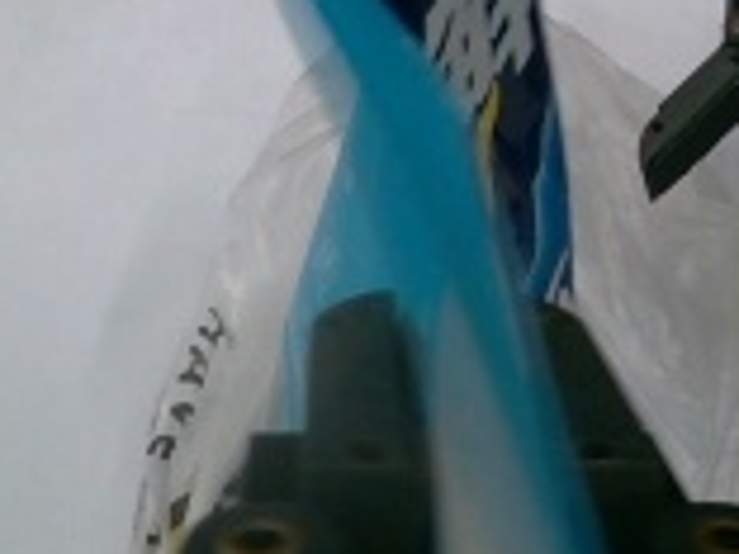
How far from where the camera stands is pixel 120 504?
0.986ft

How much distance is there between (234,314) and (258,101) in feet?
0.367

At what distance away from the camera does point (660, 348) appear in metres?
0.323

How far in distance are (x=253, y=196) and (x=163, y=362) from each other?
0.065 metres

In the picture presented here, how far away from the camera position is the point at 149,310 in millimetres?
338

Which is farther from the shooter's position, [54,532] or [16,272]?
[16,272]

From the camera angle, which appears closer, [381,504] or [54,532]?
[381,504]

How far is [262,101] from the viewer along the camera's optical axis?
392 millimetres

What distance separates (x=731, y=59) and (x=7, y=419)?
23.6 cm

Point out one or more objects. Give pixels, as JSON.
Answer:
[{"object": "pouch", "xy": [452, 49]}]

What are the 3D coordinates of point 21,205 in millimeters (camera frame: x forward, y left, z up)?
(357, 122, 25)

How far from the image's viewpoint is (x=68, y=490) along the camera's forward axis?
301 mm

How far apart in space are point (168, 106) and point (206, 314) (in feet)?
0.330

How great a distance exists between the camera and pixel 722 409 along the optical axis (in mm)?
322

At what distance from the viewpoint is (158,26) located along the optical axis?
16.14 inches

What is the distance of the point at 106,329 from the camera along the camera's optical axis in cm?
33.3

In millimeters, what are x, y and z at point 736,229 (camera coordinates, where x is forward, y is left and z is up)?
(365, -128, 16)
